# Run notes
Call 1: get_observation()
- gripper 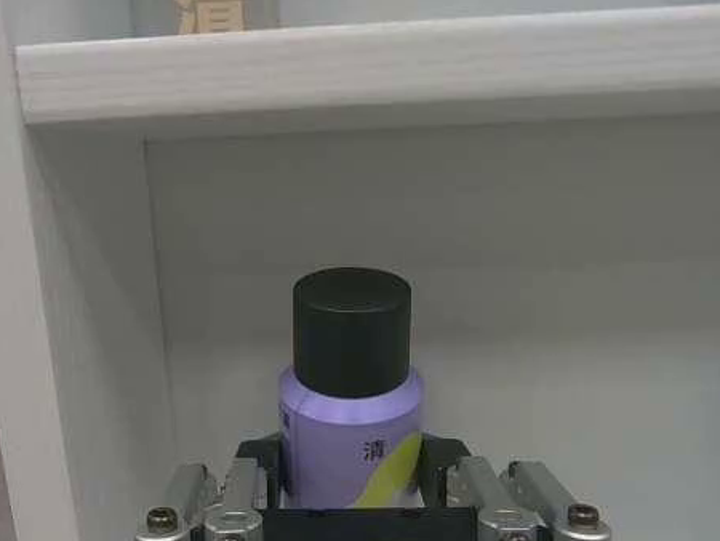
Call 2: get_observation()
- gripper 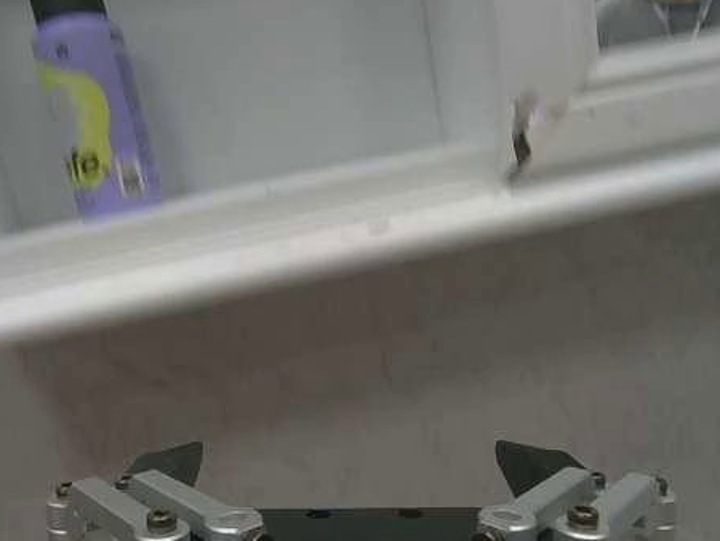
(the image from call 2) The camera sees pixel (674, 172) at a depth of 32 cm.
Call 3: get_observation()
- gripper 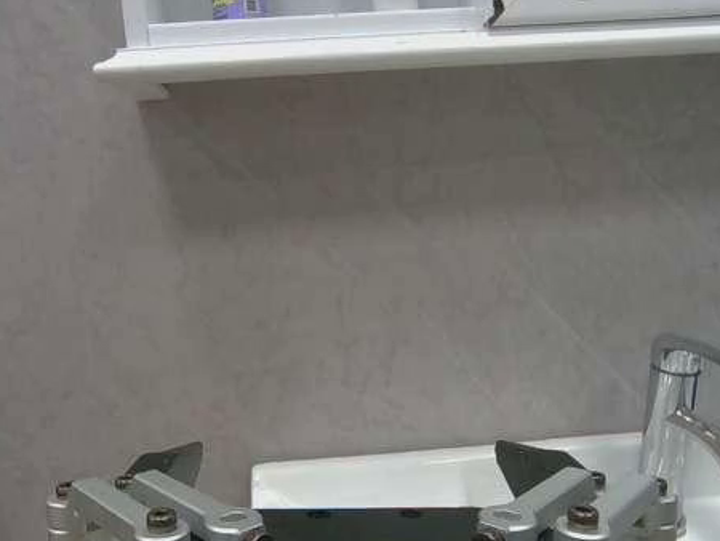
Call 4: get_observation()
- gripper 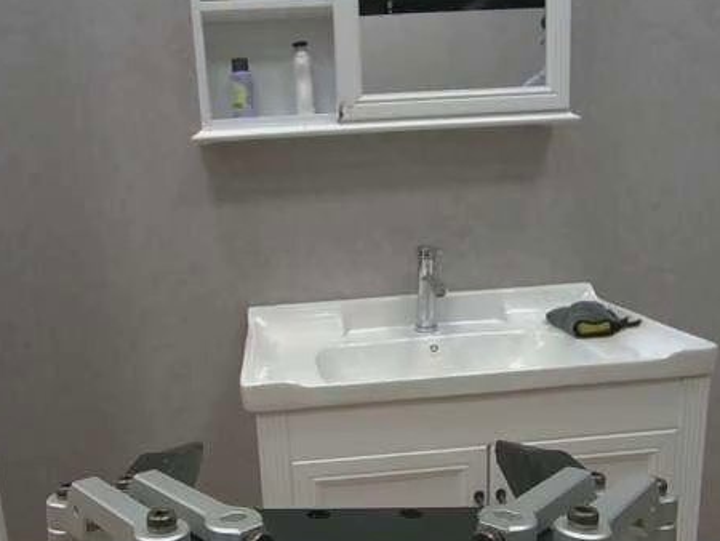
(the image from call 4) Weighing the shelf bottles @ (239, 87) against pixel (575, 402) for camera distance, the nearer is pixel (575, 402).
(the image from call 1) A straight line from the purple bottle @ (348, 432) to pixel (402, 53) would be 10 cm long.
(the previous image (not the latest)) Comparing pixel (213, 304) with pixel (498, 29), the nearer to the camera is pixel (498, 29).
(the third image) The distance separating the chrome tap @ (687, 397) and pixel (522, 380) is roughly 15 cm.
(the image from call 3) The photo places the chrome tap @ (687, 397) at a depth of 58 cm.
